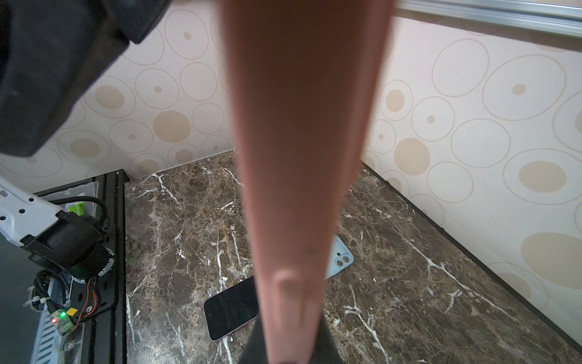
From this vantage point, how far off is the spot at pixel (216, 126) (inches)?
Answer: 28 inches
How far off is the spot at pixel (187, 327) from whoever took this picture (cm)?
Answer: 37 centimetres
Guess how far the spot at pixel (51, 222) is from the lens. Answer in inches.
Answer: 13 inches
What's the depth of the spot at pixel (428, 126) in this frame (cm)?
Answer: 53 centimetres
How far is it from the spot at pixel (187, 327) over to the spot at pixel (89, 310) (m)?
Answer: 0.18 metres
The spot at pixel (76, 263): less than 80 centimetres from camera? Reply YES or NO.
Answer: YES
